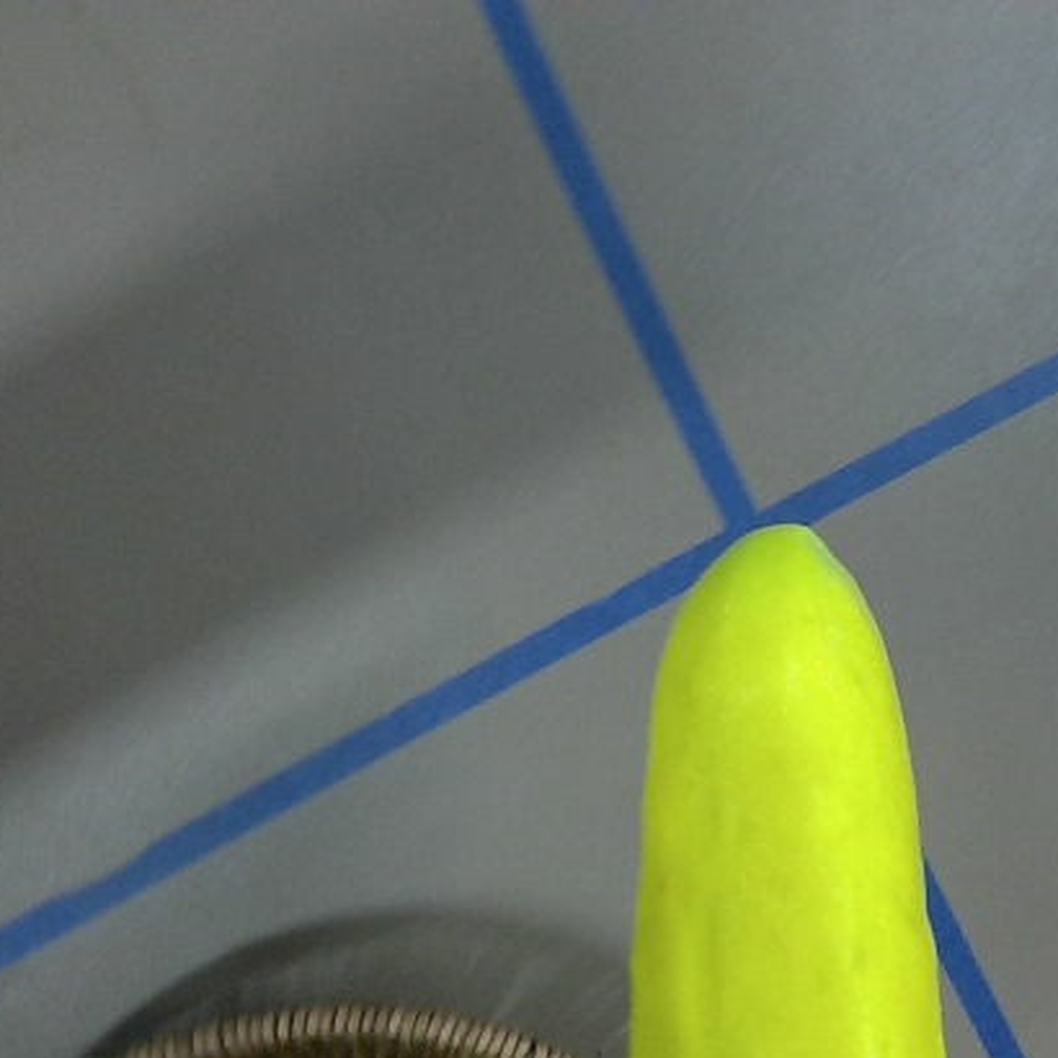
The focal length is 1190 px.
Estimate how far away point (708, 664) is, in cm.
17.0
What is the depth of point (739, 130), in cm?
31.8
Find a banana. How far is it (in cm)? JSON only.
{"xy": [788, 1043], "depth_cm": 13.9}
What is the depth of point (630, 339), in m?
0.321
